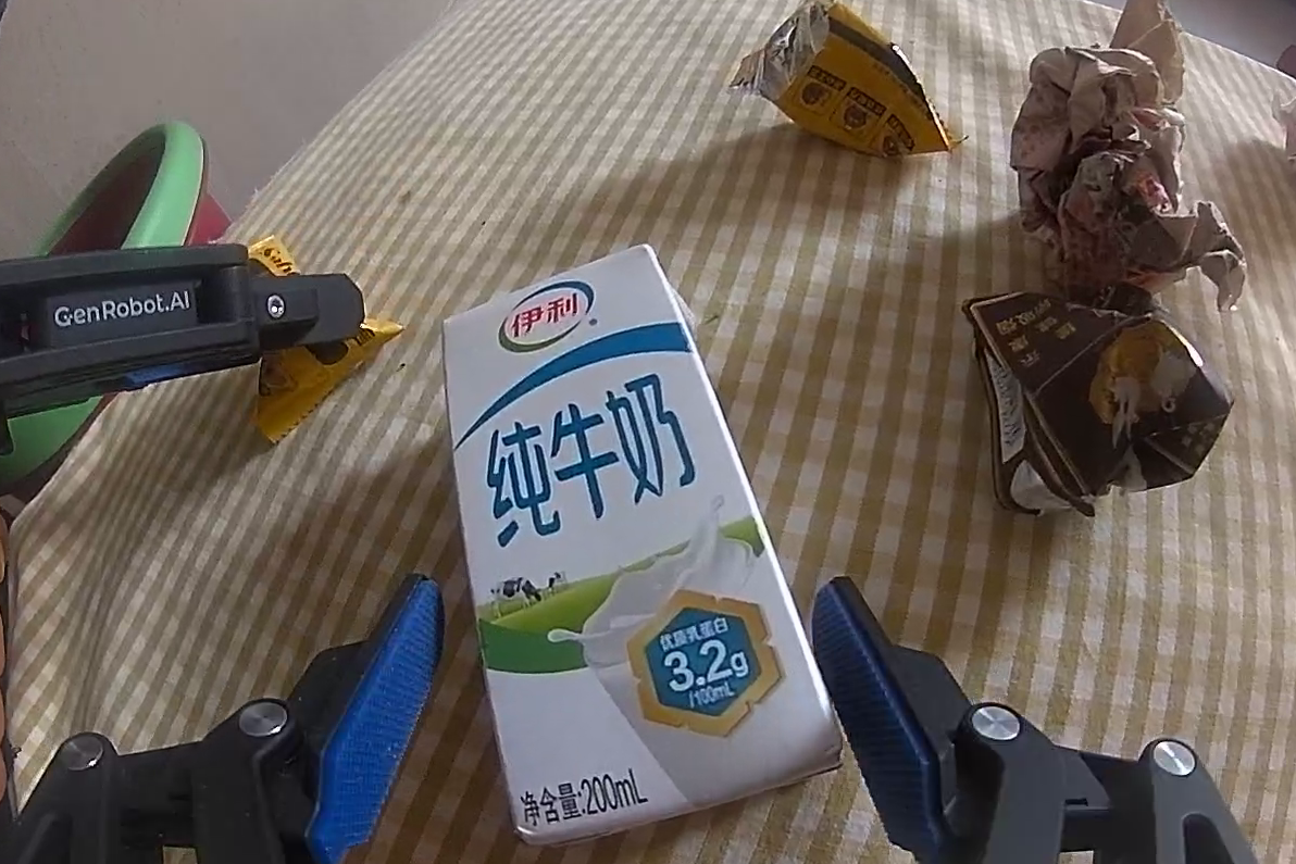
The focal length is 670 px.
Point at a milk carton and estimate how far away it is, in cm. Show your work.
Pixel: (614, 527)
Opposite edges: (470, 588), (756, 502)
Span in pixels = √((756 - 470)² + (588 - 502)²) = 299 px
Physical span ≈ 5.1 cm
Distance = focal length · physical span / span in pixels = 670 · 5.1 / 299 = 11.4 cm
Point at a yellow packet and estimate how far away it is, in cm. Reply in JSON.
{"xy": [842, 82], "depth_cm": 18.1}
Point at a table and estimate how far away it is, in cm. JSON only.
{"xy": [1168, 668], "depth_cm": 10.3}
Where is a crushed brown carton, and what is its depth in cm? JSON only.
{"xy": [1097, 408], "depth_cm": 10.4}
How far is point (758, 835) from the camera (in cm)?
11.2
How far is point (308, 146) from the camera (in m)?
0.294
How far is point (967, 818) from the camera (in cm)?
6.1
